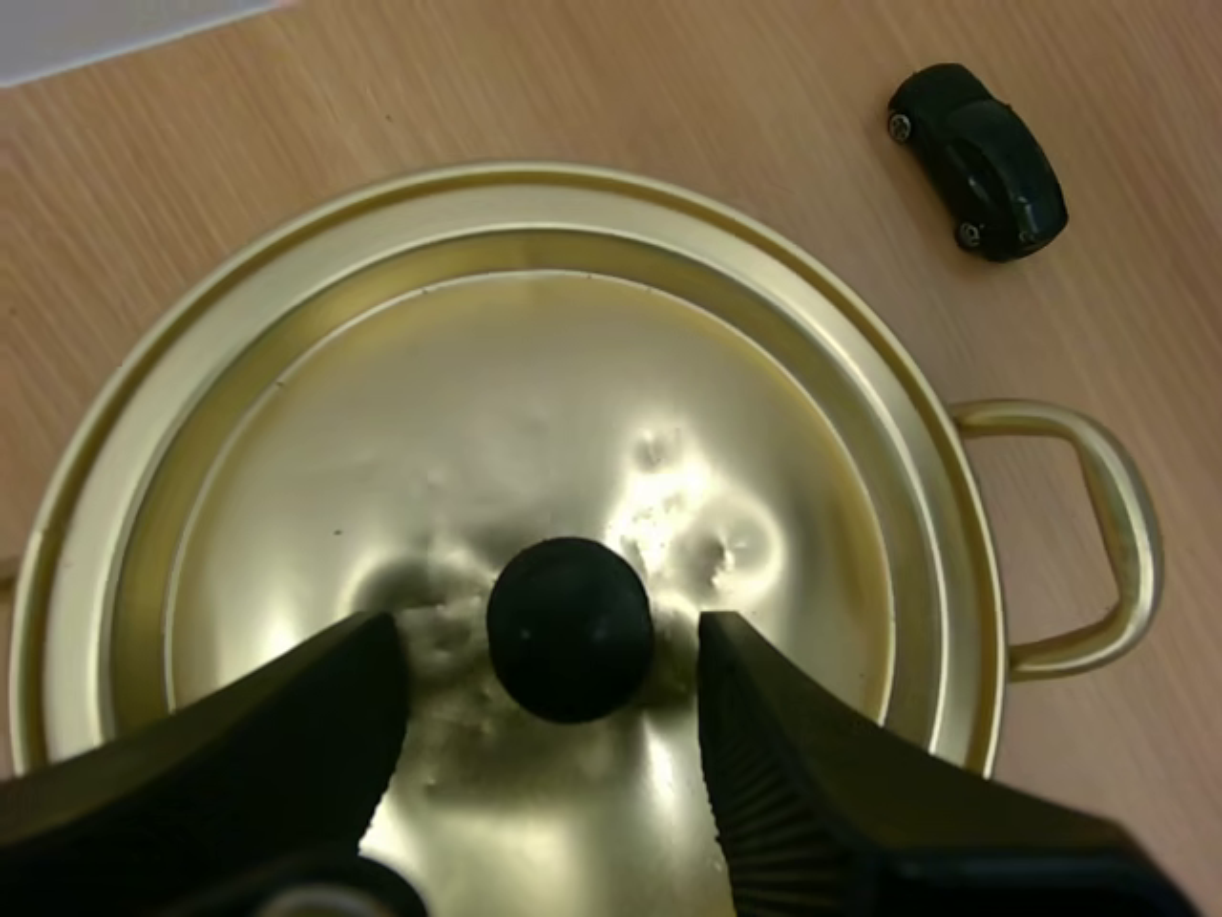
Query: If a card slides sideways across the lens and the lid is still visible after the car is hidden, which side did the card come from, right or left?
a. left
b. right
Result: b.
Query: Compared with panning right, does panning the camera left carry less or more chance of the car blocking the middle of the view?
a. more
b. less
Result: b.
